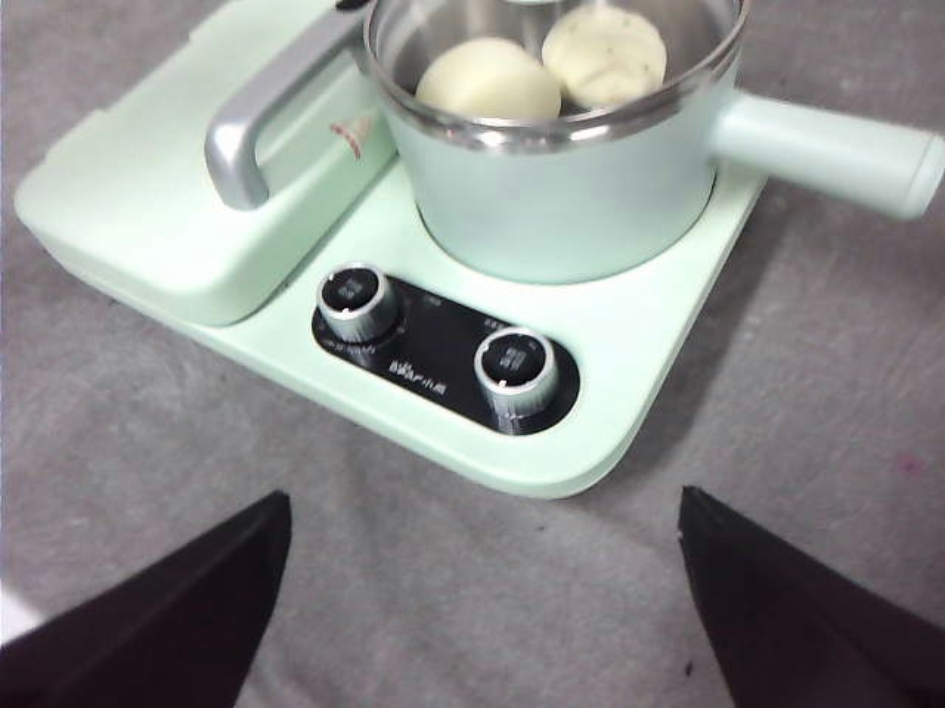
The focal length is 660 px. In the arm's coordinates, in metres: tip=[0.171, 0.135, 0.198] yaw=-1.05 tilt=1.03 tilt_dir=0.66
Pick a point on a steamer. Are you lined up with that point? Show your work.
Steamer: pixel (561, 193)
Where the gripper would land if lowered vertically: (582, 693)
Gap right in the image ≈ 0.017 m, after correcting for the viewing angle (in raw pixels, the point is left of the landing spot)
Gap up in the image ≈ 0.155 m
Image right, in the arm's axes = (cos(yaw), sin(yaw)) = (cos(-1.05), sin(-1.05)) = (0.498, -0.867)
Image up, in the arm's axes = (-sin(yaw), cos(yaw)) = (0.867, 0.498)
Move = gap right × image right + gap up × image up = 0.017 × (0.498, -0.867) + 0.155 × (0.867, 0.498) = (0.143, 0.062) m
Goal = tip + move = (0.171, 0.135) + (0.143, 0.062) = (0.314, 0.197) m
Length of the move = √(0.143² + 0.062²) = 0.156 m
Lined up (within 0.02 m)? 0.156 ≥ 0.02, so no
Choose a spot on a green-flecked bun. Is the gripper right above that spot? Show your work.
Green-flecked bun: pixel (606, 49)
Where the gripper would land if lowered vertically: (582, 693)
Gap right in the image ≈ 0.042 m
Gap up in the image ≈ 0.234 m
Image right, in the arm's axes = (cos(yaw), sin(yaw)) = (cos(-1.05), sin(-1.05)) = (0.498, -0.867)
Image up, in the arm's axes = (-sin(yaw), cos(yaw)) = (0.867, 0.498)
Move = gap right × image right + gap up × image up = 0.042 × (0.498, -0.867) + 0.234 × (0.867, 0.498) = (0.224, 0.080) m
Goal = tip + move = (0.171, 0.135) + (0.224, 0.080) = (0.395, 0.215) m
Length of the move = √(0.224² + 0.080²) = 0.238 m
Lined up (within 0.02 m)? 0.238 ≥ 0.02, so no
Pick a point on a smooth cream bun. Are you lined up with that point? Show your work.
Smooth cream bun: pixel (488, 77)
Where the gripper would land if lowered vertically: (582, 693)
Gap right in the image ≈ -0.010 m
Gap up in the image ≈ 0.216 m
Image right, in the arm's axes = (cos(yaw), sin(yaw)) = (cos(-1.05), sin(-1.05)) = (0.498, -0.867)
Image up, in the arm's axes = (-sin(yaw), cos(yaw)) = (0.867, 0.498)
Move = gap right × image right + gap up × image up = -0.010 × (0.498, -0.867) + 0.216 × (0.867, 0.498) = (0.182, 0.116) m
Goal = tip + move = (0.171, 0.135) + (0.182, 0.116) = (0.353, 0.251) m
Length of the move = √(0.182² + 0.116²) = 0.216 m
Lined up (within 0.02 m)? 0.216 ≥ 0.02, so no
